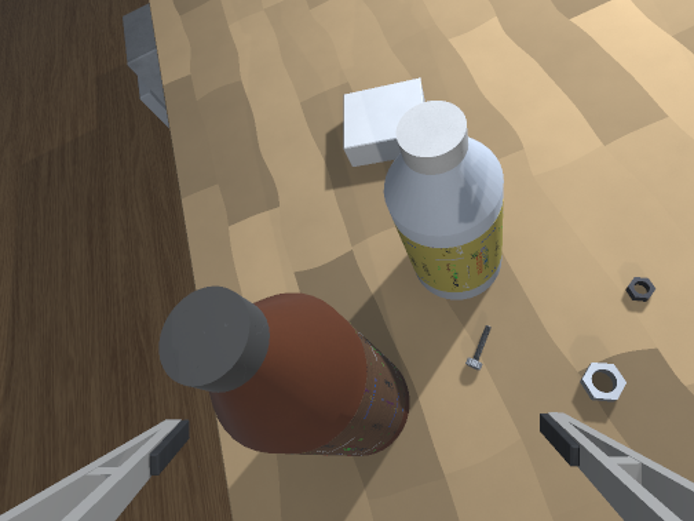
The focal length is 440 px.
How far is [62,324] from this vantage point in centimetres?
153.3

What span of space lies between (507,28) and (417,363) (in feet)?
0.981

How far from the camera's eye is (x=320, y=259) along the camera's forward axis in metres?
0.340

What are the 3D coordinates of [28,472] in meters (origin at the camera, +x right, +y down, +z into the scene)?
(-0.910, 0.604, 1.347)

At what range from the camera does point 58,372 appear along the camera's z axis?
57.41 inches

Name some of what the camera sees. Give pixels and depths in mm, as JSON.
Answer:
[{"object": "box", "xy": [377, 120], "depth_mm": 344}, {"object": "bolt", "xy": [479, 349], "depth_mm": 273}, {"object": "bottle", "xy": [446, 201], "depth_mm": 200}, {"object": "nut", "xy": [610, 372], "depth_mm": 245}]

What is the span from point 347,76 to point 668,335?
325mm

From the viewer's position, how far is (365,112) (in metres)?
0.351

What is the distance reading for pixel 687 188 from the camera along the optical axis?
0.913ft

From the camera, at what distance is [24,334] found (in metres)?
1.567

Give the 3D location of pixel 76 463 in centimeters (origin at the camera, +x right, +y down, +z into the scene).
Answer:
(-75.6, 56.8, 131.1)

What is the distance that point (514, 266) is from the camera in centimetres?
29.3

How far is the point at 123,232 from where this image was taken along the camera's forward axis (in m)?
1.624

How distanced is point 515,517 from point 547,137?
0.828ft
